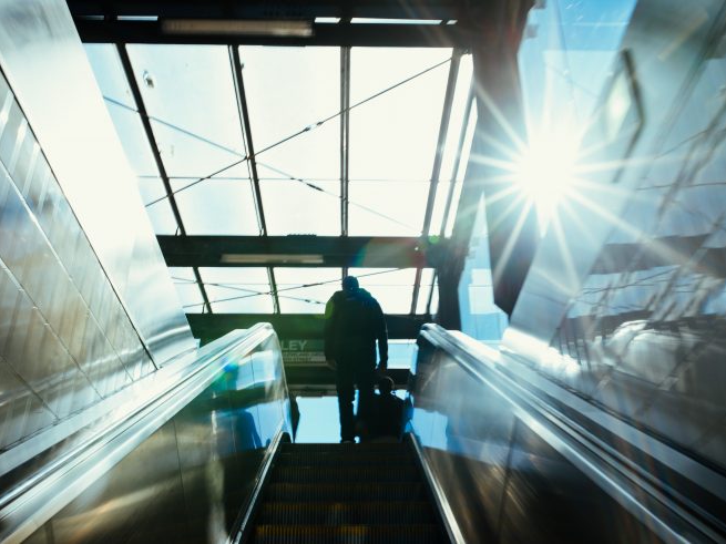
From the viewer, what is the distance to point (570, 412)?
1808mm

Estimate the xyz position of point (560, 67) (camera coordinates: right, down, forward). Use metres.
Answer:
(1.83, -1.90, 4.48)

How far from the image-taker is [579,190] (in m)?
3.09

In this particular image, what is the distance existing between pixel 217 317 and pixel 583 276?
11.7m

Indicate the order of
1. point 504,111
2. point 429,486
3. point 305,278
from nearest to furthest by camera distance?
point 429,486, point 504,111, point 305,278

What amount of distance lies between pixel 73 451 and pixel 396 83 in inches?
284

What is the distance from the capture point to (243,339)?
4103 mm

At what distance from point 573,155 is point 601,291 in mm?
1741

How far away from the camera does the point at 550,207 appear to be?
4436mm

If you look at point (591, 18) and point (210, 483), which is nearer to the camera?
point (210, 483)

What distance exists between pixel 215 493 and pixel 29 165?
190 cm

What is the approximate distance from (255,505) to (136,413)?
1639 mm

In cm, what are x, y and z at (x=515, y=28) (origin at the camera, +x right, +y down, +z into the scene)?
(185, -295, 583)

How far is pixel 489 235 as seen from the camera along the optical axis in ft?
21.2

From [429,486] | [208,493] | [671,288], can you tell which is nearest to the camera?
[671,288]

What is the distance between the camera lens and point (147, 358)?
4.00 metres

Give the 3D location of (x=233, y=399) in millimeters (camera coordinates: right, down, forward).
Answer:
(-933, 917, 3474)

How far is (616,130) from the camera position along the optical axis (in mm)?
2489

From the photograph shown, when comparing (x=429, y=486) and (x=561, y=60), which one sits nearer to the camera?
(x=429, y=486)

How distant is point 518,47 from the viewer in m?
5.85

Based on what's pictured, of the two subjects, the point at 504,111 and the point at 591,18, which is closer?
the point at 591,18

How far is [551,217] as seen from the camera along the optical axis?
4154 mm

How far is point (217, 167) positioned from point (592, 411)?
8.30 metres
